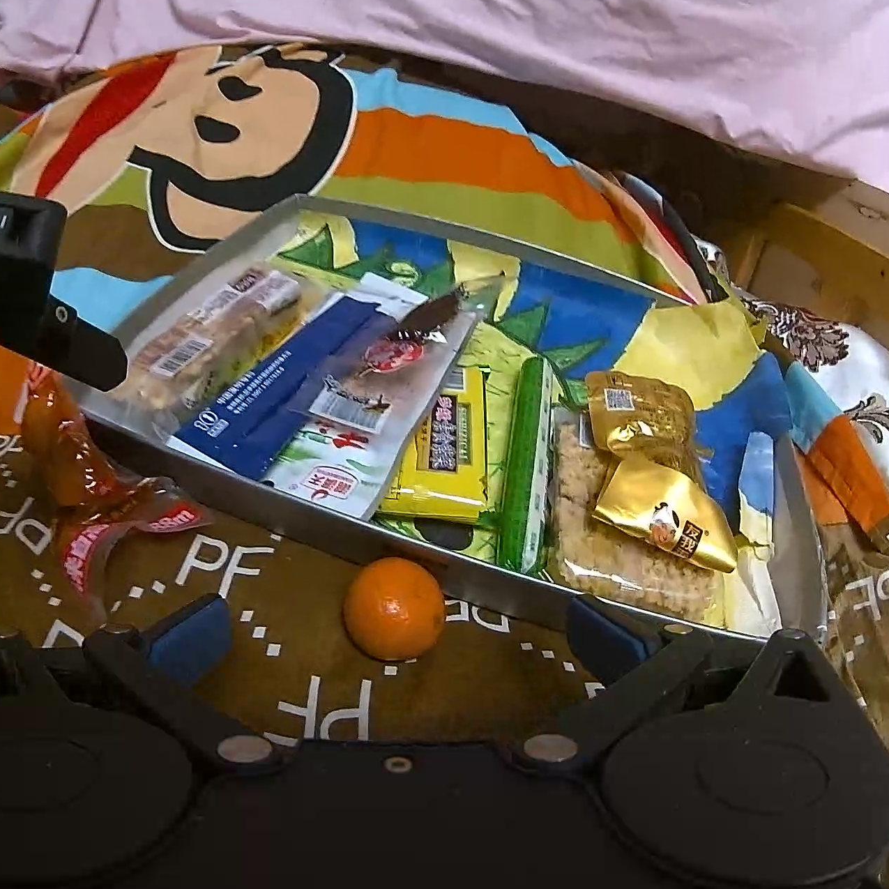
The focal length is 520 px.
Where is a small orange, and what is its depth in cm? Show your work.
Position in the image: (394, 610)
Opposite edges: (376, 658), (412, 562)
Apparent size = sqrt((412 - 376)^2 + (658 - 562)^2) = 103 px
True size: about 3.3 cm
Depth = focal length * true size / apparent size = 520 * 3.3 / 103 = 16.7 cm
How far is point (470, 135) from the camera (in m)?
0.383
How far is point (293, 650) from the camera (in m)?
0.160
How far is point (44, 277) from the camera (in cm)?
9.3
